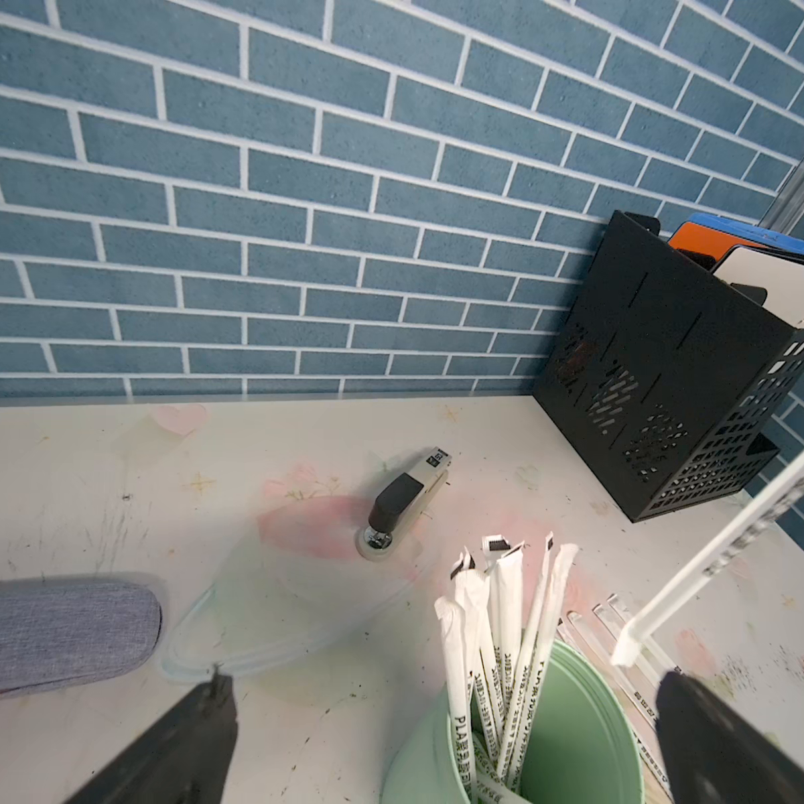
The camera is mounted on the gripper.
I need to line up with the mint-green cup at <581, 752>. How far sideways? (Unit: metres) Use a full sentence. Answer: Lining my fingers up with the mint-green cup at <581, 752> takes a sideways move of 0.074 metres right.
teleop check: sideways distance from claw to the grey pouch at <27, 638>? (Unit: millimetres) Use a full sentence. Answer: The side offset from the fingertips to the grey pouch at <27, 638> works out to 275 millimetres left.
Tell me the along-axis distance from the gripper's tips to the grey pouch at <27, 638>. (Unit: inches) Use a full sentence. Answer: For the fingertips to be even with the grey pouch at <27, 638>, the arm must advance 5.7 inches.
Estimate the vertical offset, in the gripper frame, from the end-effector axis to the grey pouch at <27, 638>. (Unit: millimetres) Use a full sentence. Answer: The gripper's vertical error to the grey pouch at <27, 638>, expressed in its own frame, is 160 millimetres down.
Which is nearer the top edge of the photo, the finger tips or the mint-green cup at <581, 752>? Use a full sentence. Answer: The finger tips are nearer the top of the photo than the mint-green cup at <581, 752>.
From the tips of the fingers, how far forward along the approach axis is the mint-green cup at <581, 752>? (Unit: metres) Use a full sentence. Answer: Along the gripper's pointing direction, the mint-green cup at <581, 752> lies ahead of the fingertips by 0.081 metres.
